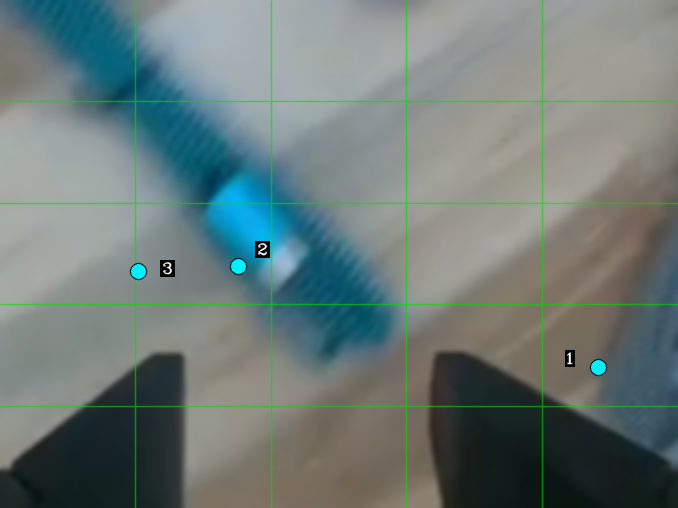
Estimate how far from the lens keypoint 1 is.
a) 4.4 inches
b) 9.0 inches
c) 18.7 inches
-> b)
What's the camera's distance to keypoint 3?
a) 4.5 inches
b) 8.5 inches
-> b)
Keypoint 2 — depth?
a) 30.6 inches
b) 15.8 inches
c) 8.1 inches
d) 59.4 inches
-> c)
